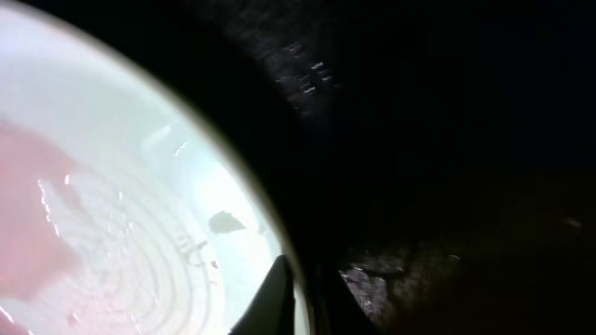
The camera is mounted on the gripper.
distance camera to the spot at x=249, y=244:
0.100 metres.
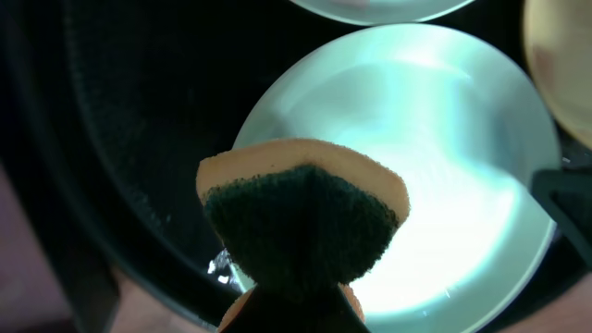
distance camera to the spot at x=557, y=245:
0.184 metres.
